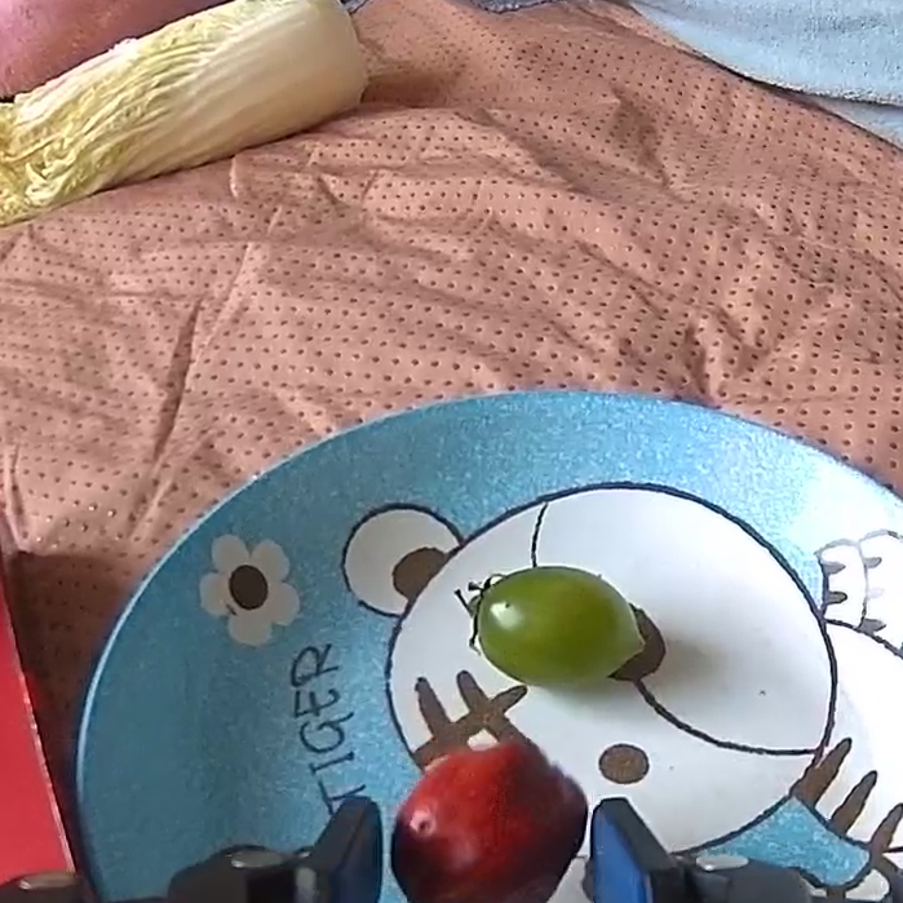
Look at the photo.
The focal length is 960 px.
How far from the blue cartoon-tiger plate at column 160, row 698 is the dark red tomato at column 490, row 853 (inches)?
About 4.1in.
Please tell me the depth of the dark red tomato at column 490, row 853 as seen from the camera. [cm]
About 13.1cm.
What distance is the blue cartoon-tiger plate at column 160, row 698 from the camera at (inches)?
About 8.0in.
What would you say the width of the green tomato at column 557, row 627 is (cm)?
About 3.7cm.
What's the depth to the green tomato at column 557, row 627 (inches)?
About 8.3in.
